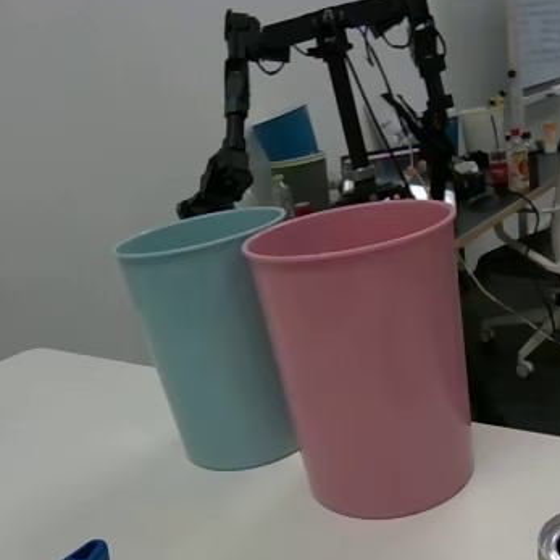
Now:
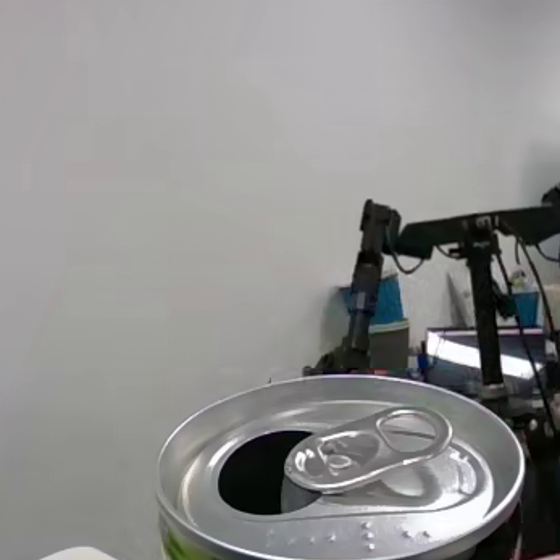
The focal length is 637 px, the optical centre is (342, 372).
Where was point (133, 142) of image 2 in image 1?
out of view
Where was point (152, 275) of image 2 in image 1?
[63, 127]
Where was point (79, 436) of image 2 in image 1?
[24, 285]
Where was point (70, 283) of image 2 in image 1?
out of view
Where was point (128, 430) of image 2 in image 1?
[69, 276]
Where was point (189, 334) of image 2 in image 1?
[110, 183]
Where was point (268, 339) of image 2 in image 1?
[189, 183]
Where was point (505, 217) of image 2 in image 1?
[349, 9]
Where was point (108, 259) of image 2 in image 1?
[16, 113]
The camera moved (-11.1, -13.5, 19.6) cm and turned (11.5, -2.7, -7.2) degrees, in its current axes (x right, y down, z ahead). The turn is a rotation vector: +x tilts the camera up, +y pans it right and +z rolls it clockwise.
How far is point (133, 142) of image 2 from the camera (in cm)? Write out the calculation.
Match in image 1: out of view, so can't triangulate
Depth: about 148.2 cm
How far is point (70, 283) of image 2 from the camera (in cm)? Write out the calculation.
Match in image 1: out of view, so can't triangulate
Depth: about 139.1 cm
